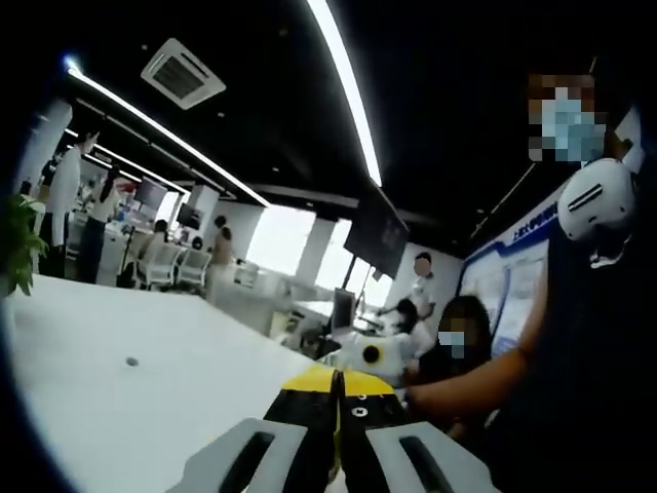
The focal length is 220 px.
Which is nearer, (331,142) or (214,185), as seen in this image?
(331,142)

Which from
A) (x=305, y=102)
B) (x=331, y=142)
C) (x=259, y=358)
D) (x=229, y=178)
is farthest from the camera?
(x=229, y=178)

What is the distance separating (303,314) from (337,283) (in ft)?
7.077

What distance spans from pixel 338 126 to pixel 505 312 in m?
2.698

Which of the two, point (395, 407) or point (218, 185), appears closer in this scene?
point (395, 407)

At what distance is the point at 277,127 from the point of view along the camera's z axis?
7.708ft

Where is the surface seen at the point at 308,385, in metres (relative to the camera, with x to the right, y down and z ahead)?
(-0.014, 0.053, 0.086)

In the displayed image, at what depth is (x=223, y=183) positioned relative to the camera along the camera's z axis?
14.596 feet

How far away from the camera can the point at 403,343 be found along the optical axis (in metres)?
0.256

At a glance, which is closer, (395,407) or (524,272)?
(395,407)

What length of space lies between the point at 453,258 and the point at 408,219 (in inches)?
50.72

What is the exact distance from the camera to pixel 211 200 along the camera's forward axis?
4.756m

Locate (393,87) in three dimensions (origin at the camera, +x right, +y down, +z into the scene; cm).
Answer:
(46.8, -153.3, 136.3)

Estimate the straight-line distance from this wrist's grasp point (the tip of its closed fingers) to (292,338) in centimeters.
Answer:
220.4

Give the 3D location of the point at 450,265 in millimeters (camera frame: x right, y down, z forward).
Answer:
(2146, -6, 3836)

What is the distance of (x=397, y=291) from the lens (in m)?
3.990

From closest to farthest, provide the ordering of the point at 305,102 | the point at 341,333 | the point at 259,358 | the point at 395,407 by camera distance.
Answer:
the point at 395,407
the point at 259,358
the point at 341,333
the point at 305,102

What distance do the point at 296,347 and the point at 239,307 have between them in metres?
1.187

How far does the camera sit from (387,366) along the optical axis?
24.1 cm

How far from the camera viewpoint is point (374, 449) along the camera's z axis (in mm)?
45

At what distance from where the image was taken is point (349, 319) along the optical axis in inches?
45.79

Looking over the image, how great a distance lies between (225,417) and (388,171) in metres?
2.931

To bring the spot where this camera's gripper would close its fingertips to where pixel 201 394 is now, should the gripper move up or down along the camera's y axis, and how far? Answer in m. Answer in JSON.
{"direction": "down", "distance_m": 0.258}

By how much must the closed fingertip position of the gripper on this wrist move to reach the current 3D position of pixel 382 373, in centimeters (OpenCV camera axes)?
(5.5, 8.0, 11.4)

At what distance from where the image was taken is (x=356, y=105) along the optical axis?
134.7 centimetres

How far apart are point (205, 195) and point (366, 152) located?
177.91 inches

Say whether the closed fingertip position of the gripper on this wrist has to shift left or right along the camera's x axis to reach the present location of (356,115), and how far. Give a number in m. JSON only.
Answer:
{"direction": "right", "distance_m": 0.144}
